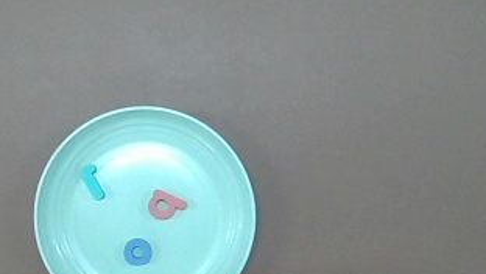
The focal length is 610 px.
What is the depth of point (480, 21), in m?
0.538
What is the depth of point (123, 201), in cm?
55.3
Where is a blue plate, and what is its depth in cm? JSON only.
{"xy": [144, 198], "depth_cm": 55.3}
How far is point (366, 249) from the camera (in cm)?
55.8
